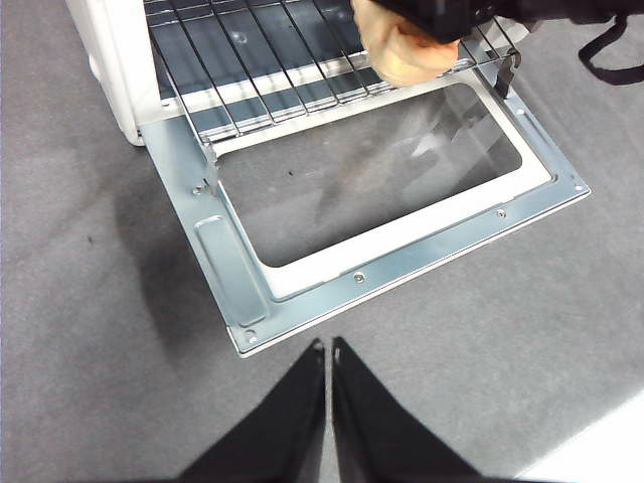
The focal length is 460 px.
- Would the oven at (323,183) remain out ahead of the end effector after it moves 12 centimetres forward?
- yes
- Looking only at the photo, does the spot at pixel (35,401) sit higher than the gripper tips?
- no
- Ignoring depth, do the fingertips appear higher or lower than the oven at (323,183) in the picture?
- lower
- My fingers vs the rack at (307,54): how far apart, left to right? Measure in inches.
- left: 0.7 inches
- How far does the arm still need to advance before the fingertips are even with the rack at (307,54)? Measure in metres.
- approximately 0.293 metres
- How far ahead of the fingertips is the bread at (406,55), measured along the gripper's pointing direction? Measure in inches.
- approximately 7.4 inches
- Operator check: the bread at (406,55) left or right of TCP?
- right
